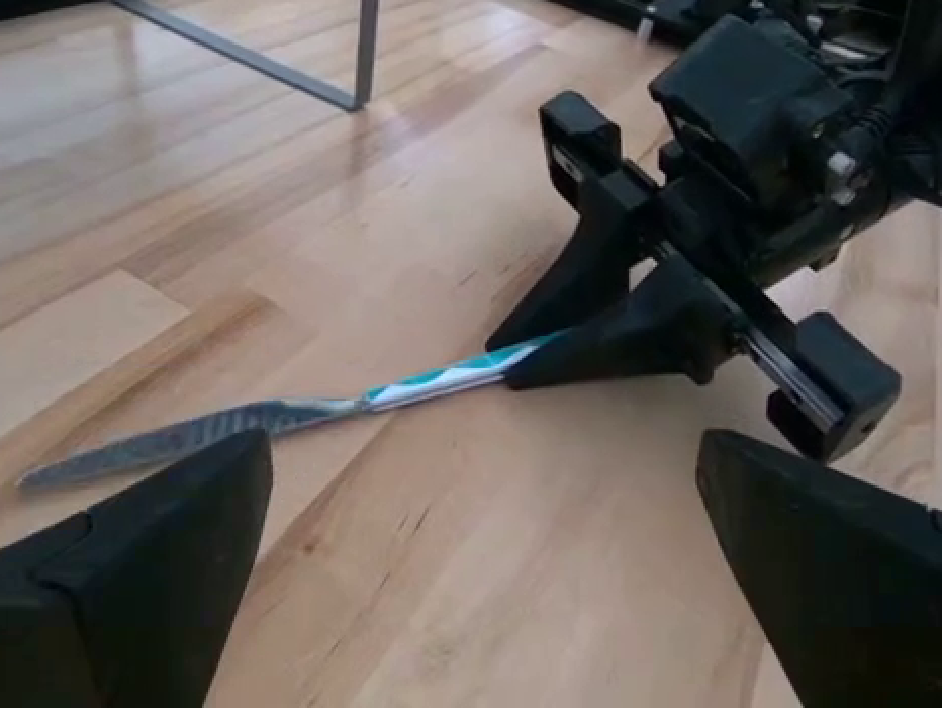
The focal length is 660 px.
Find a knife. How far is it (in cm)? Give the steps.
Location: (288, 409)
Endpoints: (23, 476), (529, 357)
Apparent size = √((529 − 23)² + (476 − 357)²) = 520 px
Actual size ≈ 18.5 cm
Depth = focal length × actual size ÷ apparent size = 660 × 18.5 ÷ 520 = 23.5 cm
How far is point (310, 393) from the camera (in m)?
0.245
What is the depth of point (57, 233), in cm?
28.5
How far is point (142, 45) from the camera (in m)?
0.430
